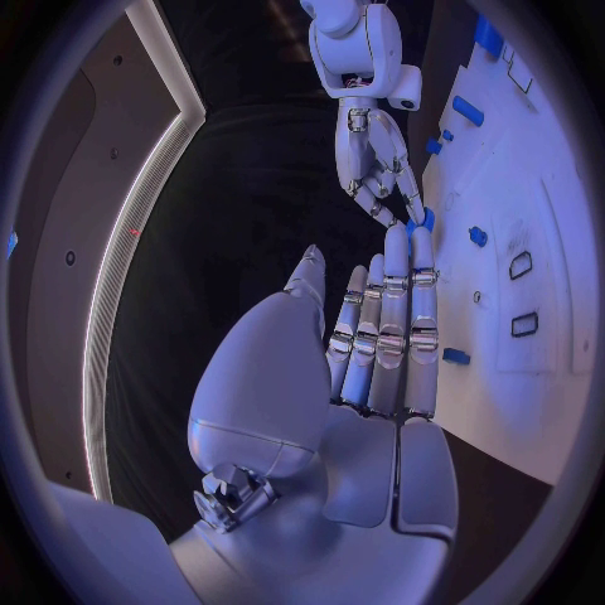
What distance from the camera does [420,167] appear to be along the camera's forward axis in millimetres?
305

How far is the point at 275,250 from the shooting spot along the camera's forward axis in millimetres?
669

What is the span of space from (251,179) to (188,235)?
0.40 metres

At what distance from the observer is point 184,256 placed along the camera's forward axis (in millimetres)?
721

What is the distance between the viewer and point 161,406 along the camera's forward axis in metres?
0.63

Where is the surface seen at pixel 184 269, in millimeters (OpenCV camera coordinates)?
(-597, -140, 712)

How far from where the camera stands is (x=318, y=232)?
2.171 ft

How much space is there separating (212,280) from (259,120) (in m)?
0.85

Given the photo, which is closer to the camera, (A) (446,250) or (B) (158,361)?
(A) (446,250)

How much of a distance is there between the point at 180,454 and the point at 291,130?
58.58 inches

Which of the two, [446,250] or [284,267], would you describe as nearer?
[446,250]

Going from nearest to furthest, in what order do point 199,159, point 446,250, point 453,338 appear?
point 453,338 → point 446,250 → point 199,159

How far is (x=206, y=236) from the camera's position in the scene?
2.360ft

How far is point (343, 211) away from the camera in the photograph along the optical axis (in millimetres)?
663

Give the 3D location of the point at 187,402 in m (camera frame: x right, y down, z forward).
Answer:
(-0.545, 0.361, 0.625)

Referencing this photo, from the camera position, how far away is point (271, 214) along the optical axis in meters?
0.69

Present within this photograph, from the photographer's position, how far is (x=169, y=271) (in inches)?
28.46

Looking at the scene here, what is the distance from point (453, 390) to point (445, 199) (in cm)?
22.6

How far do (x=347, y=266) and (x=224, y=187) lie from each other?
695 millimetres

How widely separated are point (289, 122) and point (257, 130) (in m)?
0.19

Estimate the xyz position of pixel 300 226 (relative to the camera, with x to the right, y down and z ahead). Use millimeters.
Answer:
(-21, -257, 672)

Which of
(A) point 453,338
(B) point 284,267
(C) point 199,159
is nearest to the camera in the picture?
(A) point 453,338
